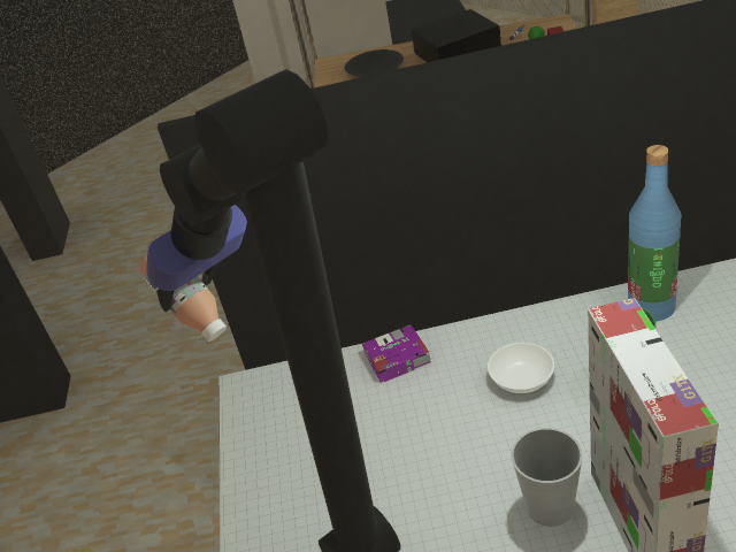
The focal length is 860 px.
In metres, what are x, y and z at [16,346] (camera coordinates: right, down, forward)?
(-1.101, 0.222, 2.707)

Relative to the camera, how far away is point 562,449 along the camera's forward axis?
3.738 feet

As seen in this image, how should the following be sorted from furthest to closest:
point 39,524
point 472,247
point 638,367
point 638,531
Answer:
1. point 39,524
2. point 472,247
3. point 638,531
4. point 638,367

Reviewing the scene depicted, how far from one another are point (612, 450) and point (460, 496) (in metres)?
0.247

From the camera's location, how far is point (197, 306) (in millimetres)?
1093

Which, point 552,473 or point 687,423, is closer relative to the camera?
point 687,423

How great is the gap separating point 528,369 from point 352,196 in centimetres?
49.6

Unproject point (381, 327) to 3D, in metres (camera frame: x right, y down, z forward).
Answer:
(0.028, 0.110, 1.849)

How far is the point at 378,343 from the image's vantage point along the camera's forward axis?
1.440m

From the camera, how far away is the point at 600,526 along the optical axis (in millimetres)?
1134

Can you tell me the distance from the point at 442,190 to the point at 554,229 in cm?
26.6

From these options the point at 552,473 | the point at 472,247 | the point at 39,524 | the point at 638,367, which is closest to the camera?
the point at 638,367

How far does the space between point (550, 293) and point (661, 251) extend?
0.549 m

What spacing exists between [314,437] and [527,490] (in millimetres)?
369

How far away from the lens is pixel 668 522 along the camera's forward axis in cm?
94.1

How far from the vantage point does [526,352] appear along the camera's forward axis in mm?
1379

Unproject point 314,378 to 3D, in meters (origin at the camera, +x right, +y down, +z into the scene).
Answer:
(-0.049, 0.095, 0.799)

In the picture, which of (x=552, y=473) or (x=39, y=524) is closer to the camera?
(x=552, y=473)

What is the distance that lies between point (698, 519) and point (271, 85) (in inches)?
26.44

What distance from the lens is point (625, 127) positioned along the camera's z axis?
163.7cm

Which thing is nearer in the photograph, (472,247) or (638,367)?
(638,367)

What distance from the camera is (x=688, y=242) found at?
6.004 ft

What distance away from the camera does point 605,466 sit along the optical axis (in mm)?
1109
